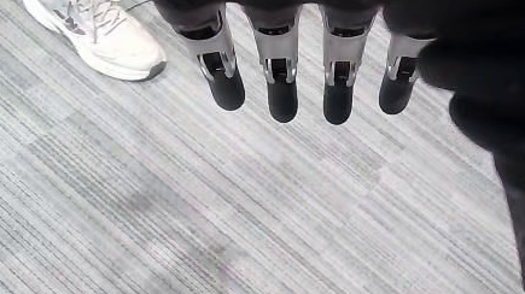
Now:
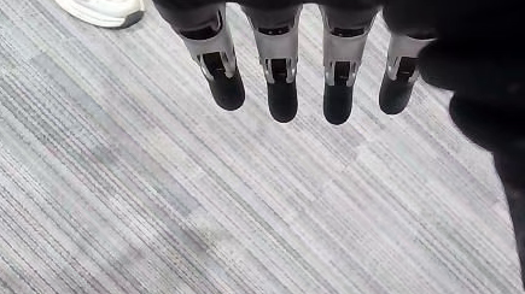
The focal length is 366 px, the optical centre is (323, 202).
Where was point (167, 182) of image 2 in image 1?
[199, 222]
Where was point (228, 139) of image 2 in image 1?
[254, 174]
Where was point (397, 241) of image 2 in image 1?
[428, 260]
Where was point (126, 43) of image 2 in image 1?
[151, 94]
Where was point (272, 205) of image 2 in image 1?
[301, 235]
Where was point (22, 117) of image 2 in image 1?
[62, 173]
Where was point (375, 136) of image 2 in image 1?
[396, 157]
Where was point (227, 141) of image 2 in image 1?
[253, 177]
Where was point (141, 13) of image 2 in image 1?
[164, 64]
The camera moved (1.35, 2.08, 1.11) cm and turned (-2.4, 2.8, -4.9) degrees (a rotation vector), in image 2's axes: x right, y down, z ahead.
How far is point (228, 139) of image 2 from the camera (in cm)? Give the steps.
Same point in image 1: (254, 174)
Lens distortion: small
Corrected for the turn = (254, 174) rotated by (2.4, -2.8, 4.9) degrees = (238, 152)
Parallax in y = 152 - 139 = 13 px
Pixels from centre = 152 - 202 = -50 px
Depth = (focal length * move down - pixels from centre * move ahead) / parallax = (366 * 2.08 - (-50) * 1.11) / 13 = (761.28 - (-55.5)) / 13 = 816.78 / 13 = 62.8 cm
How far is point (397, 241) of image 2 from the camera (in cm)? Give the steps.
Same point in image 1: (428, 260)
Lens distortion: small
Corrected for the turn = (428, 260) rotated by (2.4, -2.8, 4.9) degrees = (404, 252)
Parallax in y = 252 - 241 = 11 px
Pixels from centre = 252 - 202 = 50 px
Depth = (focal length * move down - pixels from centre * move ahead) / parallax = (366 * 2.08 - 50 * 1.11) / 11 = (761.28 - 55.5) / 11 = 705.78 / 11 = 64.2 cm
